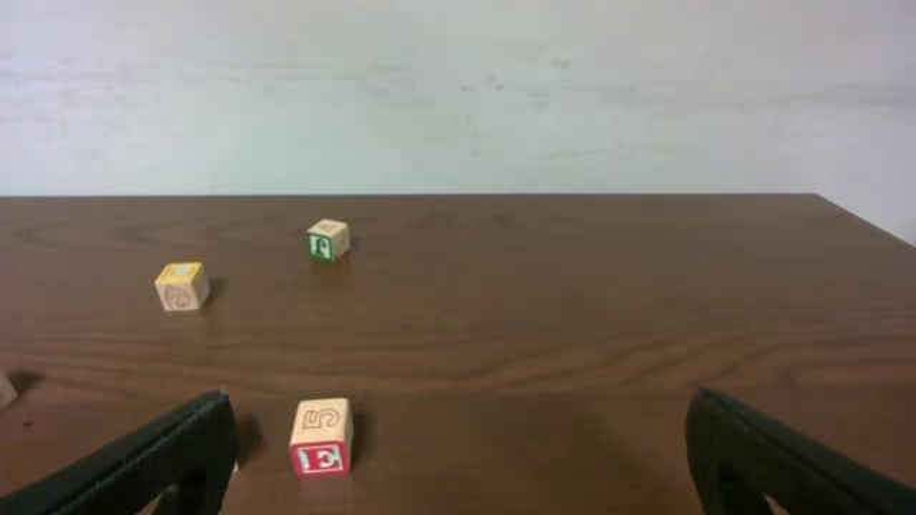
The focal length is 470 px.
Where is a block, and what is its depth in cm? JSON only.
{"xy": [322, 427], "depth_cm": 26.1}
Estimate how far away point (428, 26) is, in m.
0.544
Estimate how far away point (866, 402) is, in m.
0.324
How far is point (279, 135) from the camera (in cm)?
60.0
